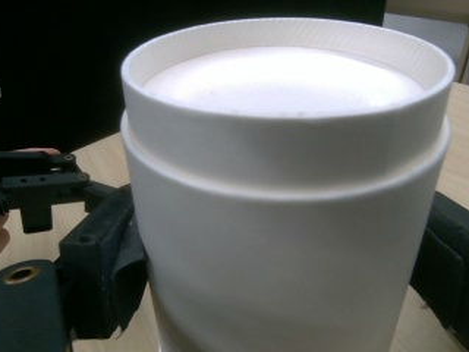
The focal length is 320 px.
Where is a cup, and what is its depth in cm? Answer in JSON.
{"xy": [286, 125], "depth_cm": 4.1}
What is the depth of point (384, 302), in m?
0.07
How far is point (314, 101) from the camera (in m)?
0.07
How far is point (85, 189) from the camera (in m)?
0.21
